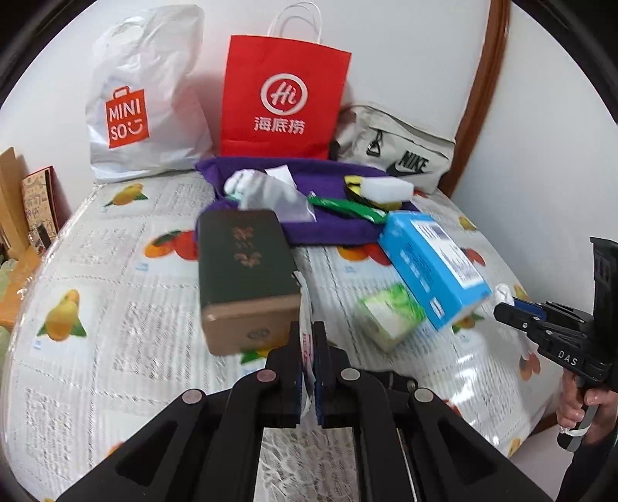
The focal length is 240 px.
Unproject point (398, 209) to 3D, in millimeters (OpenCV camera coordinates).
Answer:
(163, -102, 385)

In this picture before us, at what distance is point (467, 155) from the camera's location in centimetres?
59.4

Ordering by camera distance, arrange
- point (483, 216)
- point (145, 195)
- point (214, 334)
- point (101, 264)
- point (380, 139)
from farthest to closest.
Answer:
point (483, 216)
point (380, 139)
point (145, 195)
point (101, 264)
point (214, 334)

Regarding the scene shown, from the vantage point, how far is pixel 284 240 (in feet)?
0.67

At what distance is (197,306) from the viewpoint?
207 millimetres

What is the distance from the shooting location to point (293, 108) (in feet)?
1.22

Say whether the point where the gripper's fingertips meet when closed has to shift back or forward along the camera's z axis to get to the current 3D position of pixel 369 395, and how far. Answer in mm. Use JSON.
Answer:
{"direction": "back", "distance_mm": 69}

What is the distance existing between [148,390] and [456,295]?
30.0 centimetres

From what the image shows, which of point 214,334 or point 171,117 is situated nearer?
point 214,334

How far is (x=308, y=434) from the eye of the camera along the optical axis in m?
0.15

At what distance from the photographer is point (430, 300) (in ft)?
0.81

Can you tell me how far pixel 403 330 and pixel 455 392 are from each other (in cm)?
10.2

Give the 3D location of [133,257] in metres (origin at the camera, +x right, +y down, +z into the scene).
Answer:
(-0.202, -0.013, 0.226)

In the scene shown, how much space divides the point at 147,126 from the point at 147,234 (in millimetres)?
186

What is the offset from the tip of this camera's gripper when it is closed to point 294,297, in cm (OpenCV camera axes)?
(-0.7, -1.5, 3.2)

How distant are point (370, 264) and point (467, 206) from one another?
618 millimetres

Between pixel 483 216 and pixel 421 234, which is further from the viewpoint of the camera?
pixel 483 216

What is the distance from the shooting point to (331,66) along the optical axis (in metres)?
0.32

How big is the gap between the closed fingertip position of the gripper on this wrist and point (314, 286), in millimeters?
127

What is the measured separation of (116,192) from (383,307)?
0.45 meters

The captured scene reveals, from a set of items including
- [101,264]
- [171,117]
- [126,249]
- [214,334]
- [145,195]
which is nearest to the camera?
[214,334]

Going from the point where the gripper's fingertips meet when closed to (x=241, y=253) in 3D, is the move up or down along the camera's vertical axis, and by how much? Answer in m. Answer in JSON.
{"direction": "up", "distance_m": 0.046}

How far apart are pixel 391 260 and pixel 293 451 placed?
0.26 meters

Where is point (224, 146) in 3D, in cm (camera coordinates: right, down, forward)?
(-16.1, -24.2, 40.7)

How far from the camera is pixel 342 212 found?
358mm

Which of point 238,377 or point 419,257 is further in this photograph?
point 419,257

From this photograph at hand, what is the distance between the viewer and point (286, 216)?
32.0cm
